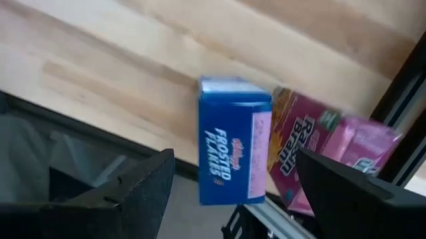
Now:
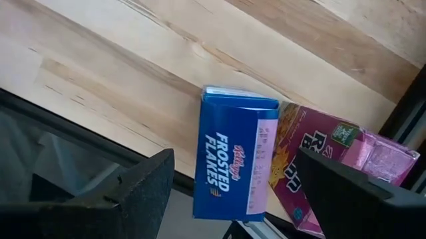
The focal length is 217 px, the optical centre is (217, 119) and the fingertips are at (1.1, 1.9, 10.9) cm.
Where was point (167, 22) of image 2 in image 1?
[158, 15]
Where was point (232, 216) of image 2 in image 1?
[235, 201]
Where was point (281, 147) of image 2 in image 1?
[275, 132]
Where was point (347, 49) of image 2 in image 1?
[340, 28]
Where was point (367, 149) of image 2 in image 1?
[349, 134]
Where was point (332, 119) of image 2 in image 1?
[318, 105]
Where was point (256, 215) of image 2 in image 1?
[258, 198]
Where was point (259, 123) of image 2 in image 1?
[254, 117]
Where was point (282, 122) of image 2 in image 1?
[276, 107]
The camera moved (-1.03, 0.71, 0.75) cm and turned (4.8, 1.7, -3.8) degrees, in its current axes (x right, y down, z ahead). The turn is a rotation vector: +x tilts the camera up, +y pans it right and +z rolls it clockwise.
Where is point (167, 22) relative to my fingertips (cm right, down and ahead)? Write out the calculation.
Same point in image 1: (158, 15)
Lens distortion: small
Corrected for the turn = (158, 15) rotated by (-4.8, -1.7, 3.8) degrees = (160, 32)
Disparity in y = 32 - 22 = 10 px
Pixels from centre = 32 - 119 = -87 px
Depth = (focal length * move down - pixels from centre * move ahead) / disparity = (217 * 0.71 - (-87) * 0.75) / 10 = (154.07 - (-65.25)) / 10 = 219.32 / 10 = 21.9 cm
Right of the camera: about -5.1 cm
Down from the camera: about -10.0 cm
From the fingertips = (right, down, depth) - fingertips = (-5.1, -10.0, 21.9) - (1.1, 1.9, 10.9) = (-6.2, -11.9, 11.0) cm
Between the fingers? no
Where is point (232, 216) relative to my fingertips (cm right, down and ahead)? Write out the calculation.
Same point in image 1: (235, 201)
Lens distortion: small
Corrected for the turn = (235, 201) rotated by (-4.8, -1.7, 3.8) degrees = (223, 223)
Disparity in x = 223 - 232 = -9 px, too small to triangulate
Depth: about 13.5 cm
Right of the camera = (x - centre x) * depth / focal length = (232 - 217) * 13.5 / 217 = 0.9 cm
Down from the camera = (y - centre y) * depth / focal length = (216 - 119) * 13.5 / 217 = 6.0 cm
From the fingertips = (right, down, depth) - fingertips = (0.9, 6.0, 13.5) - (1.1, 1.9, 10.9) = (-0.2, 4.1, 2.6) cm
Between the fingers? no
